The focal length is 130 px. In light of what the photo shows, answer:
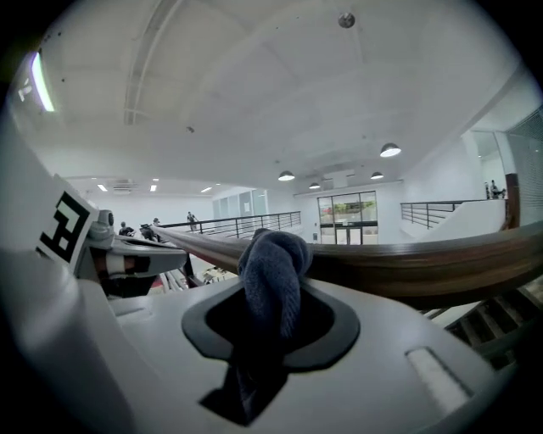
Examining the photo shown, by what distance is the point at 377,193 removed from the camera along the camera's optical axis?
5810mm

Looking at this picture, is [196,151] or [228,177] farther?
[228,177]

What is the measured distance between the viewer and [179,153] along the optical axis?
2.615 meters

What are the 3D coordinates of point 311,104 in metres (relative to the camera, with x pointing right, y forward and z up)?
(0.912, 2.474, 2.673)

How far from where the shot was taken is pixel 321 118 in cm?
289.3

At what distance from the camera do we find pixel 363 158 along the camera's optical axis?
15.975 feet

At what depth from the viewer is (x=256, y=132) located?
3.454 m

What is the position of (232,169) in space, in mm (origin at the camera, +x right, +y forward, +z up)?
(-1382, 4071, 1516)

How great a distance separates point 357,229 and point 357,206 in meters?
1.332

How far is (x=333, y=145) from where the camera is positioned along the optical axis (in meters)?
4.116

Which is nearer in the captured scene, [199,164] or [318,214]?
[199,164]

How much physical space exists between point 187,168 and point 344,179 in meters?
5.943

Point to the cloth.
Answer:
(273, 264)

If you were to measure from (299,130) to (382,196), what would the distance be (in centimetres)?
569.6

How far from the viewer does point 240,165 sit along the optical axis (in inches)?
167.67

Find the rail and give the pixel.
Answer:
(441,258)

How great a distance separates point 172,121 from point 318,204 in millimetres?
7949

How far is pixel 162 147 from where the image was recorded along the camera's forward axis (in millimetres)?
2255
